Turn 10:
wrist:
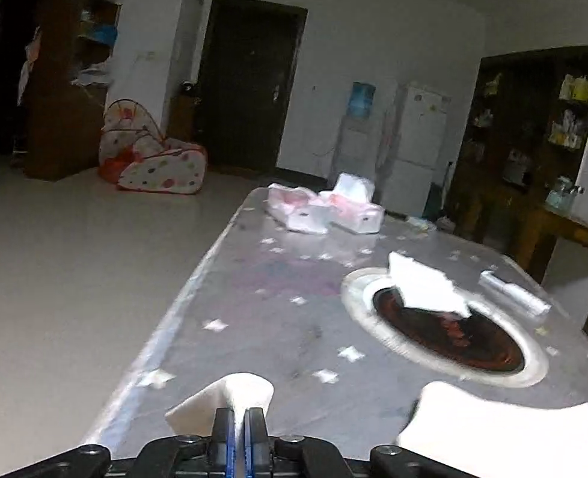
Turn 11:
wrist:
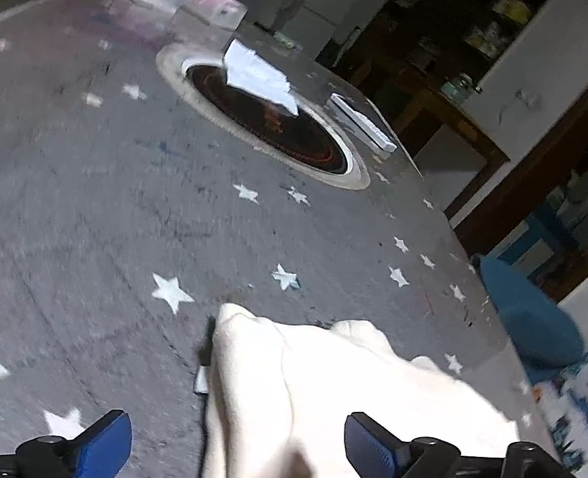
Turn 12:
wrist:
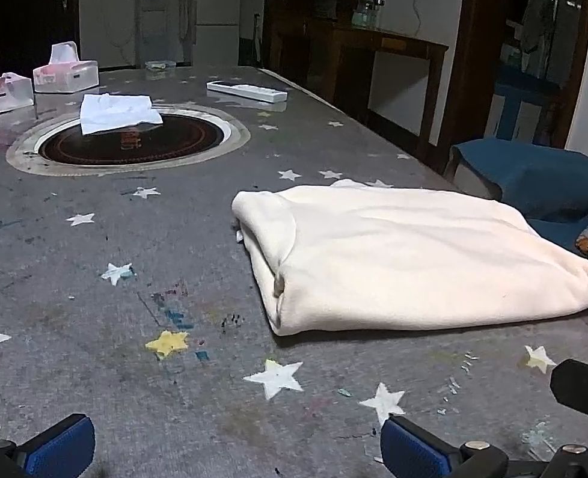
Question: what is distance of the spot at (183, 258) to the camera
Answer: 1.0 feet

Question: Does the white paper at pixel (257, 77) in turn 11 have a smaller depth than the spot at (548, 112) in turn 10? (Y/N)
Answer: Y

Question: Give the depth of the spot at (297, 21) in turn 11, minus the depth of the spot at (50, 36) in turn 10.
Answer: 4.1 feet

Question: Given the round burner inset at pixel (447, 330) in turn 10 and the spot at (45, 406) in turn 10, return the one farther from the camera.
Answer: The spot at (45, 406) in turn 10

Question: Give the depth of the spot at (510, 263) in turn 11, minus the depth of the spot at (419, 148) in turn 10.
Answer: -4.7 feet

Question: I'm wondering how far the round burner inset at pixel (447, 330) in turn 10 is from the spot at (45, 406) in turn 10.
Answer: 3.6 feet

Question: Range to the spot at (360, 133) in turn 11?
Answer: 2.6 feet

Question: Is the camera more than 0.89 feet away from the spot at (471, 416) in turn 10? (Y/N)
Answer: Y

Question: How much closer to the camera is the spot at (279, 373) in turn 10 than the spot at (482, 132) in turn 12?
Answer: 7.2 feet

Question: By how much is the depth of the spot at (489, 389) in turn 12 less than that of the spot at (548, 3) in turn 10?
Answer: 10.0 feet

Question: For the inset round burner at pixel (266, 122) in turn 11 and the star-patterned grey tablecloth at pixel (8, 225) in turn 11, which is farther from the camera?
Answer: The inset round burner

